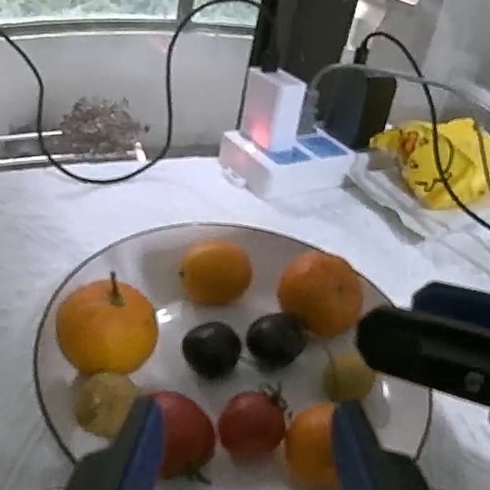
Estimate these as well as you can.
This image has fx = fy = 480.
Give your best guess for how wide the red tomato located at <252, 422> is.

2.6 centimeters

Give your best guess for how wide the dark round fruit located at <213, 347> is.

2.5 centimeters

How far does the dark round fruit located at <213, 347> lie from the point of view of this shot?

20.9 centimeters

